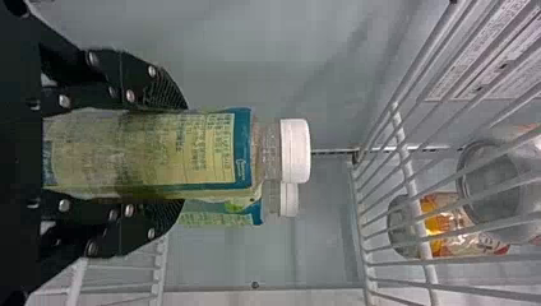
(1) How far is the bottle at (211, 149) from where the picture was taken? In cm, please. Don't use digits.
Solution: fourteen centimetres
(2) What is the distance between the camera and the point at (319, 278)? In cm, please. Don't use digits.
Solution: thirty-nine centimetres
(3) Looking at this photo, is the point at (112, 105) farther from the camera than the point at (308, 60)?
Solution: no
(4) camera distance: the point at (190, 66) less than the point at (68, 167)?
Solution: no
(5) Can you see whether the point at (309, 97) or the point at (64, 145) is farther from the camera?
Solution: the point at (309, 97)
(6) Next, the distance between the bottle at (211, 149) and the point at (319, 278). In cm, please. Don't use digits.
Solution: thirty-three centimetres
